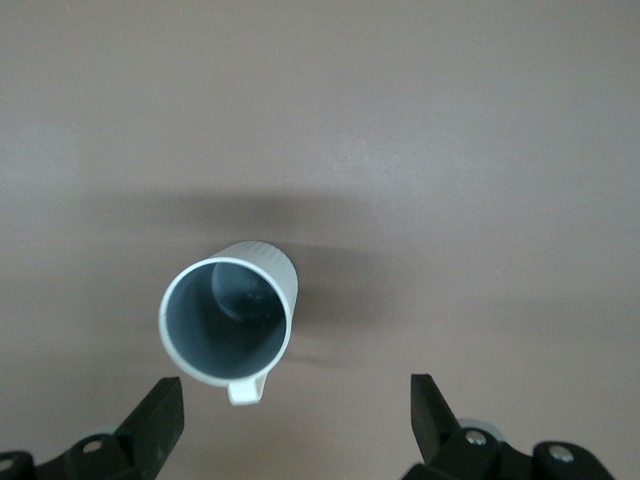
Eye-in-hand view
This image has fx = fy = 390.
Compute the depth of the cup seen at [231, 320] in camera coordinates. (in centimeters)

32.8 cm

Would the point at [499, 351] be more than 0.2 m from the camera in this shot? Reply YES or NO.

YES

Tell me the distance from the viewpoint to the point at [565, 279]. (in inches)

12.6 in

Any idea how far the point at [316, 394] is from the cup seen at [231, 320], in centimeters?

10.0 cm

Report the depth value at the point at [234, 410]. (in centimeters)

34.6 cm

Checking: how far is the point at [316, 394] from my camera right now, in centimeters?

34.2 cm

